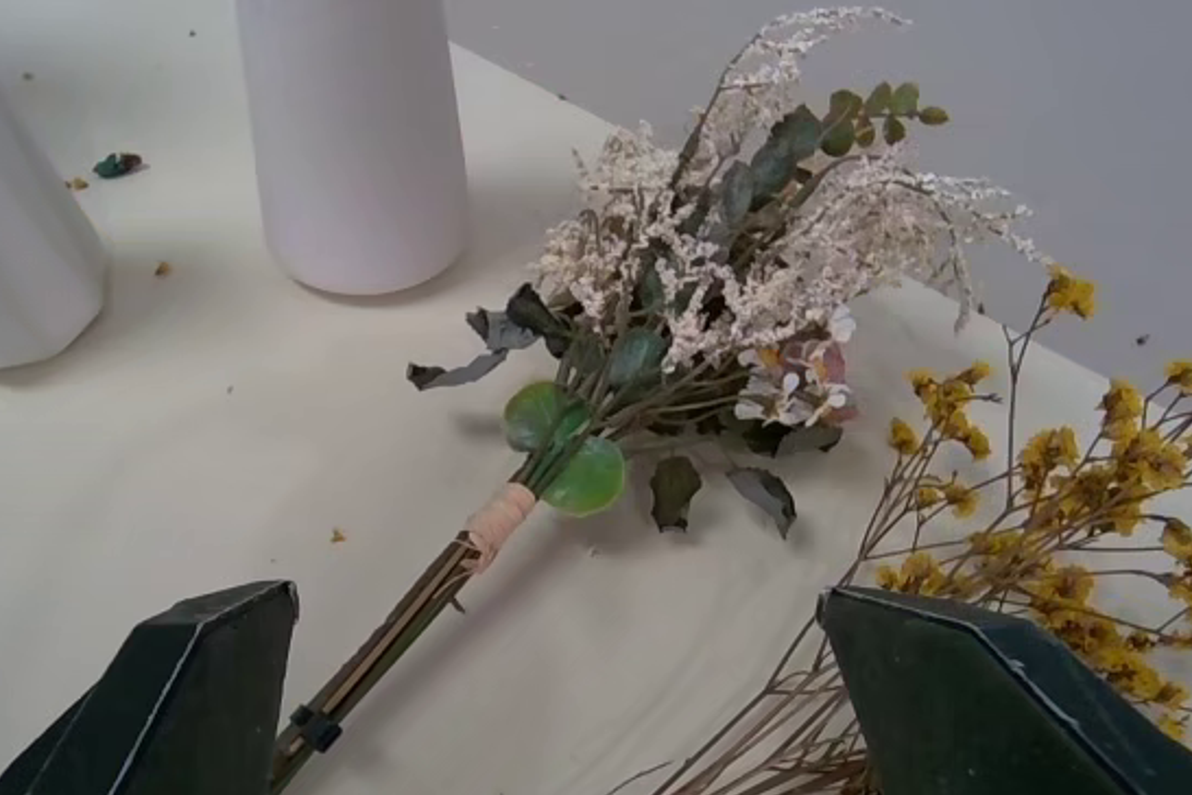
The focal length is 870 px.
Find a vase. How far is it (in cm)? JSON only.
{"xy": [352, 92], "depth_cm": 28.5}
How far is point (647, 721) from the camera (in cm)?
24.0
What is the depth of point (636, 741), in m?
0.236
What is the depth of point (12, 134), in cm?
28.7
